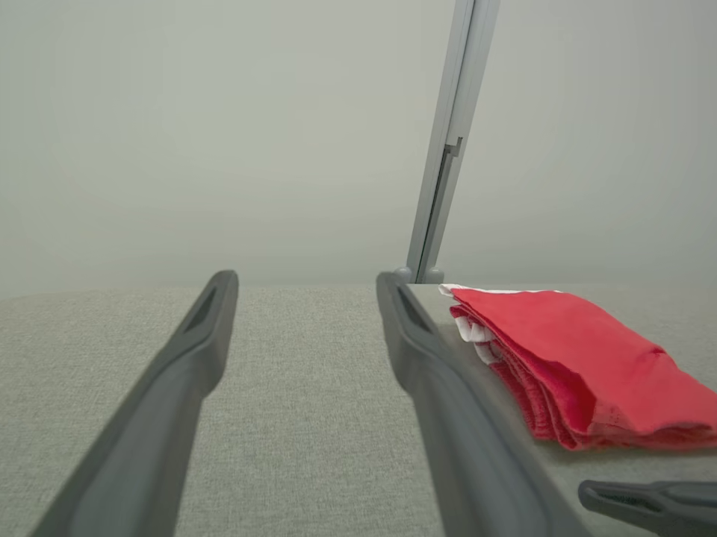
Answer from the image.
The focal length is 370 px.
<question>I want to know how far pixel 45,45 is from the camera. Give it in millimeters.</question>
<answer>From where the picture was taken, pixel 45,45 is about 477 mm away.</answer>
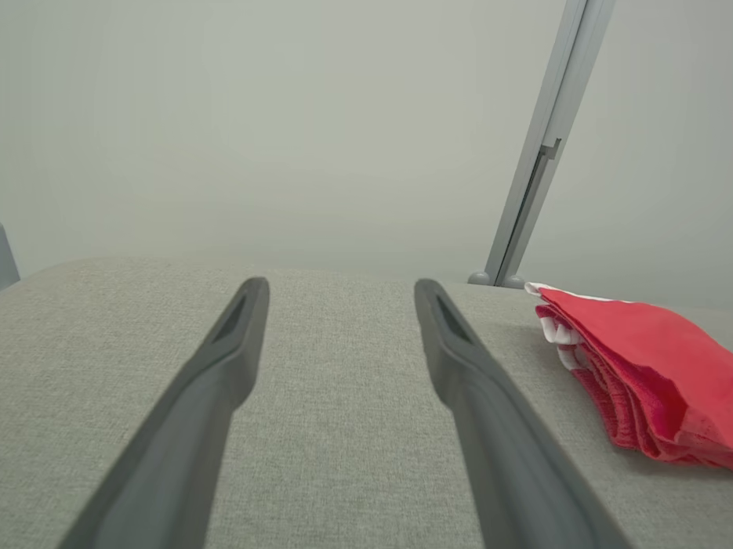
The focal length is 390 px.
<question>I want to know how far pixel 575,254 is from the camera. Give it in millimeters.</question>
<answer>From where the picture was taken, pixel 575,254 is about 757 mm away.</answer>
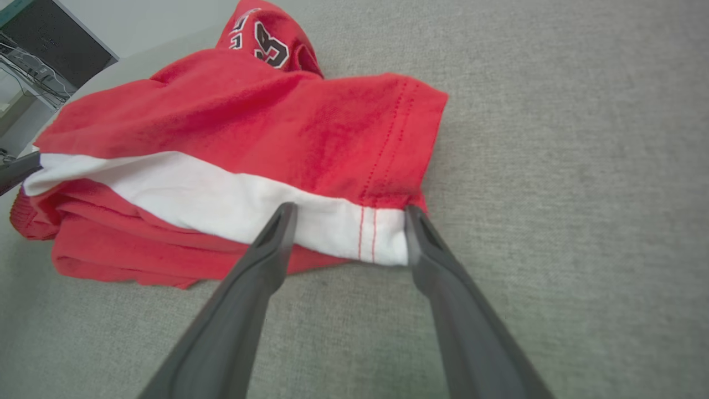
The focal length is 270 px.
<question>I want to know how far pixel 399,111 is from the camera. Give it in millimeters.</question>
<answer>From where the picture was taken, pixel 399,111 is about 115 mm away.</answer>
